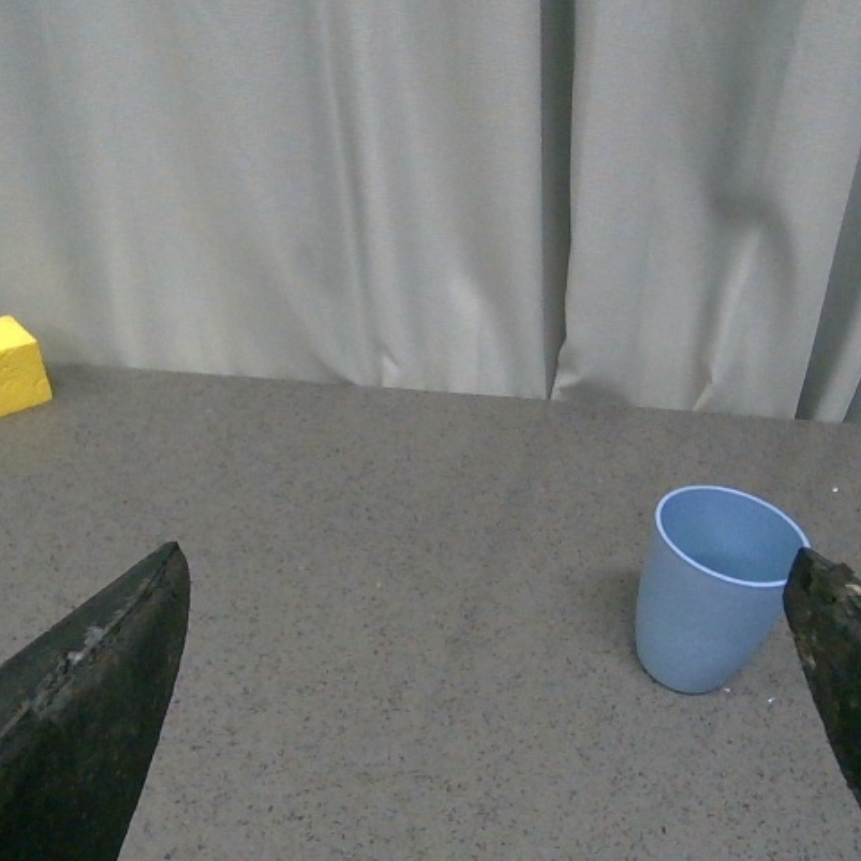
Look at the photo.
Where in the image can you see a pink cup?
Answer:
I'd need a view that shows the pink cup, and this one doesn't.
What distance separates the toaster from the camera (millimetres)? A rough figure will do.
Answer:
I can't find the toaster in this picture.
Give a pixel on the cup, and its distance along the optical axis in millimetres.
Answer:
(718, 585), 339 millimetres
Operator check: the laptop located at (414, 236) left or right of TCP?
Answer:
This image doesn't seem to have a laptop in it.
